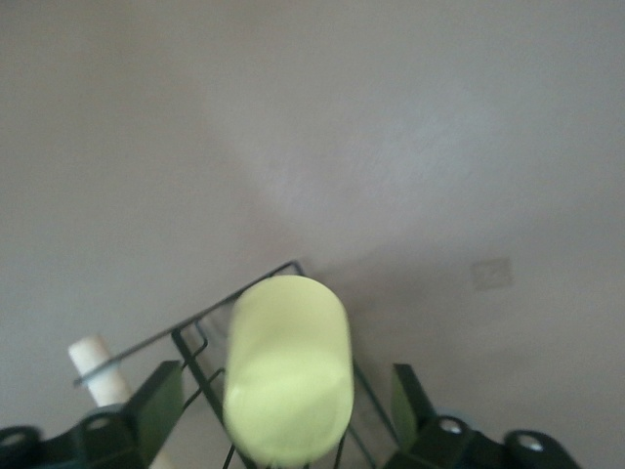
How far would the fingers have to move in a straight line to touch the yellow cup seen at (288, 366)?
Around 0.3 centimeters to the yellow cup seen at (288, 366).
